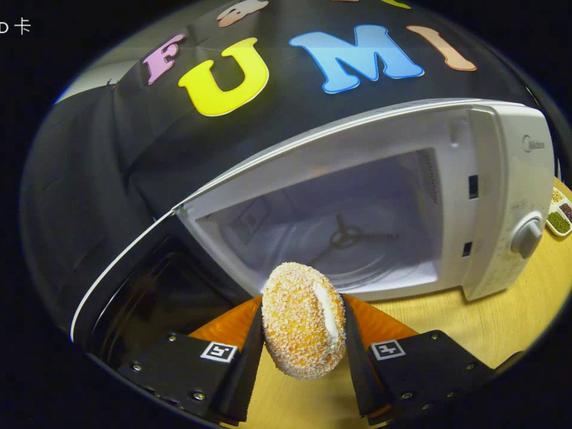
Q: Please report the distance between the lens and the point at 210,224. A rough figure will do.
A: 9 inches
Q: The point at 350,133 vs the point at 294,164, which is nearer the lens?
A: the point at 350,133
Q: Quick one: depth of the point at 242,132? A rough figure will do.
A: 21 inches
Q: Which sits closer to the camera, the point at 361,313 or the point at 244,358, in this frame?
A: the point at 244,358
